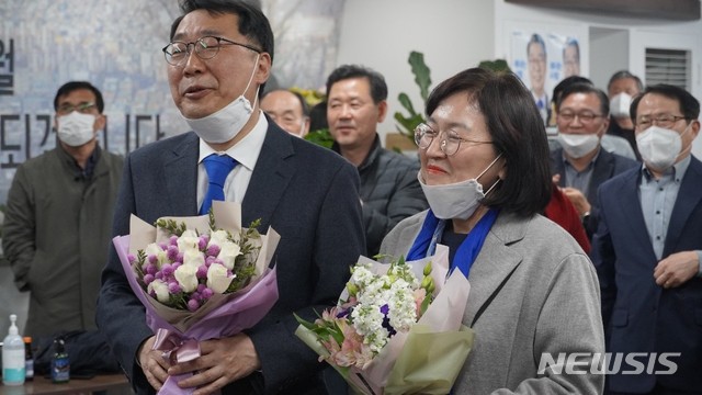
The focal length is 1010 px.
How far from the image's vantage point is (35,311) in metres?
4.99

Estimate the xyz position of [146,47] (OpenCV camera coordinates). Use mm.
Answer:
(-1178, -862, 5816)

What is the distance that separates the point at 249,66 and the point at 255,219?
15.3 inches

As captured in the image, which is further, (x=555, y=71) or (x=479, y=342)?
(x=555, y=71)

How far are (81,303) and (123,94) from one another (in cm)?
137

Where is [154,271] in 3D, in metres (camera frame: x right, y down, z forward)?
(-0.39, 0.15, 1.99)

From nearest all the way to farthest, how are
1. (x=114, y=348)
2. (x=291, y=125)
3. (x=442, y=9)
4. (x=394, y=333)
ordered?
(x=394, y=333), (x=114, y=348), (x=291, y=125), (x=442, y=9)

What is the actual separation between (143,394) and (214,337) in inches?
12.5

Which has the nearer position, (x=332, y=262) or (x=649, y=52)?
(x=332, y=262)

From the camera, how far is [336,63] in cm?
681

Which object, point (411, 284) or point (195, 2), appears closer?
point (411, 284)

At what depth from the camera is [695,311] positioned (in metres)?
3.80

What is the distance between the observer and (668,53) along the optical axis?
885cm

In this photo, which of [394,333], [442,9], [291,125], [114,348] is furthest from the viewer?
[442,9]

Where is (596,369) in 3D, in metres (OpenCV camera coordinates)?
(0.46, 0.32, 1.91)

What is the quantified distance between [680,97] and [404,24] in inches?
126

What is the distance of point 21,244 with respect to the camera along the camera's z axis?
16.1ft

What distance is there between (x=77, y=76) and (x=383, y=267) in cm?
397

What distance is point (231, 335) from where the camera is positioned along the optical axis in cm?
216

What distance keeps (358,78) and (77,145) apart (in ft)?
5.00

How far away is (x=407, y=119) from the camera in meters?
6.56

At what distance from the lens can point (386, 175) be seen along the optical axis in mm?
4129

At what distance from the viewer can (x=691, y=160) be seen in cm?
413
